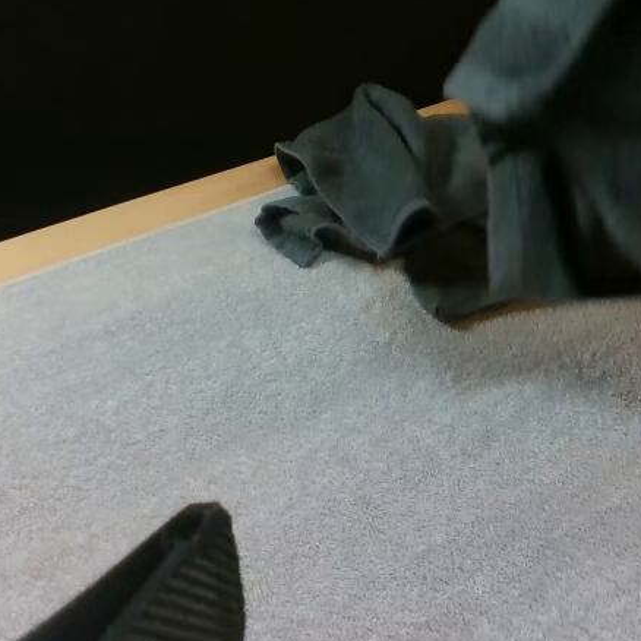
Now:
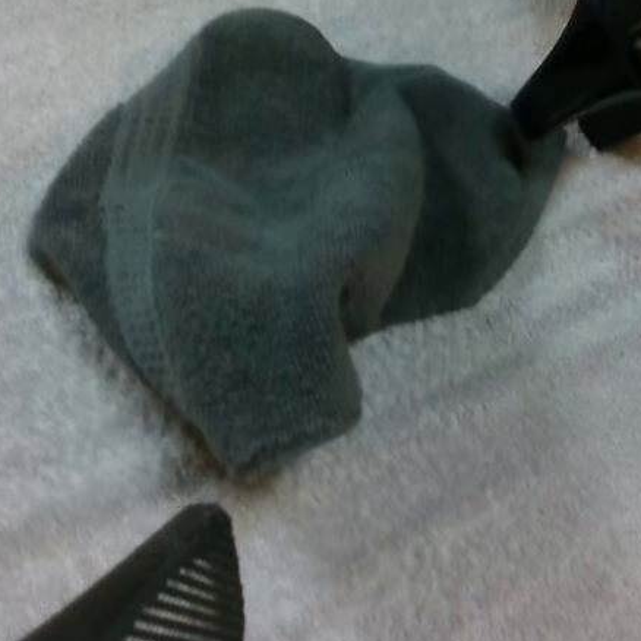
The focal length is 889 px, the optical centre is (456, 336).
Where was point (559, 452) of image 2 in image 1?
out of view
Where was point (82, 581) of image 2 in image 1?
out of view
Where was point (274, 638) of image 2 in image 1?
out of view
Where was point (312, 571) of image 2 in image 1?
out of view
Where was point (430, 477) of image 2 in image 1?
out of view
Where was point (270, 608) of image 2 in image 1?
out of view
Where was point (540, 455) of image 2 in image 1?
out of view
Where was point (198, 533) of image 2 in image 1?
on the gripper
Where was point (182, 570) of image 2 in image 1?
on the gripper
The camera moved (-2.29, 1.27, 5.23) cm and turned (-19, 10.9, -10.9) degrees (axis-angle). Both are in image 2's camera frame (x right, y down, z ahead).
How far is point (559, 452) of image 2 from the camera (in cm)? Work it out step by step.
Match in image 1: out of view, so can't triangulate
Depth by eye: about 39.4 cm
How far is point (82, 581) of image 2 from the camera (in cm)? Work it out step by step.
Match in image 1: out of view, so can't triangulate
Depth by eye: about 31.6 cm
